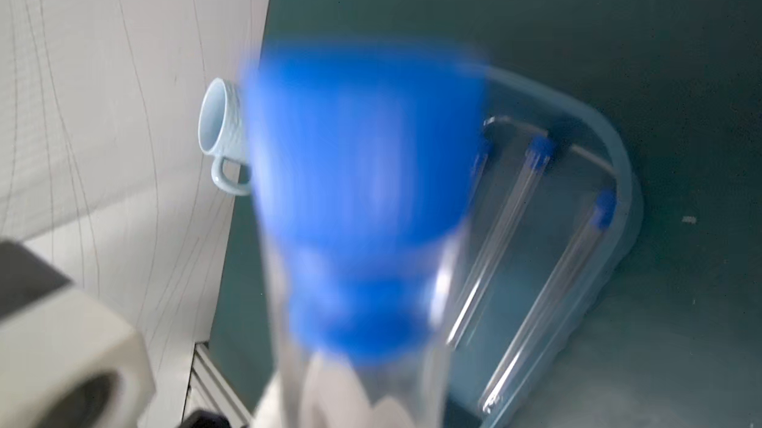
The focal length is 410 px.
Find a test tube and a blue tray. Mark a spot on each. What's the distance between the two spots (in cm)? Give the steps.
Test tube: pixel (539, 152), depth ≈ 27.4 cm
Blue tray: pixel (584, 175), depth ≈ 25.5 cm
Offset across the image ≈ 2.5 cm
Depth offset = 27.4 − 25.5 = 1.9 cm
Straight-line distance = √(offset across the image² + depth offset²) = √(2.5² + 1.9²) = 3.1 cm
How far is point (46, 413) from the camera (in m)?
0.077
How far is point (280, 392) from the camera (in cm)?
8.3
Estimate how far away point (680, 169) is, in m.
0.222
